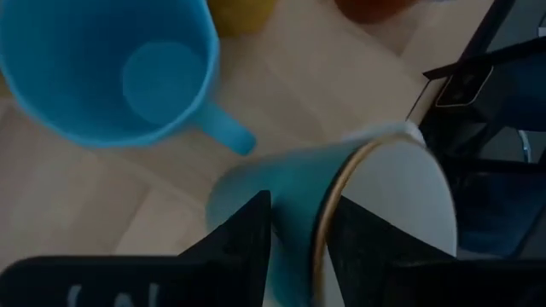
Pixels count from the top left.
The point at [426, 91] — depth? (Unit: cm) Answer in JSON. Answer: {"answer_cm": 25}
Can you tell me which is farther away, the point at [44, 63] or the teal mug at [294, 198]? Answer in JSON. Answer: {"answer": "point at [44, 63]"}
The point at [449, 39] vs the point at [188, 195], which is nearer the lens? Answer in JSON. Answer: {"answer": "point at [188, 195]"}
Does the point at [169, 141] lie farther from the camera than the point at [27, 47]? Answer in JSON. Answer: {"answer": true}
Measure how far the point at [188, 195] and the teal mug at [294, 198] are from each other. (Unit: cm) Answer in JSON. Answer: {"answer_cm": 15}
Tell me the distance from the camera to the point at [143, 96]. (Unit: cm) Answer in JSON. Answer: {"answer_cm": 21}
